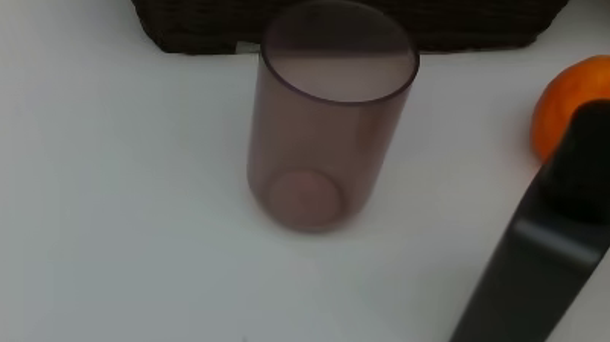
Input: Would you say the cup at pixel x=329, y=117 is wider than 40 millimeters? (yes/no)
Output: Yes
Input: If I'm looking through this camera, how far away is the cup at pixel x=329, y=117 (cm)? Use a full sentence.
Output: From the viewpoint of this photo, the cup at pixel x=329, y=117 is 38.6 centimeters away.
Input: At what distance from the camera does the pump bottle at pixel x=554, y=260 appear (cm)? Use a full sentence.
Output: The distance between the lens and the pump bottle at pixel x=554, y=260 is 33.9 centimeters.
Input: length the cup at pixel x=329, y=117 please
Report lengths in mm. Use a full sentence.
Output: In the real world, the longest dimension of the cup at pixel x=329, y=117 is about 112 millimeters.
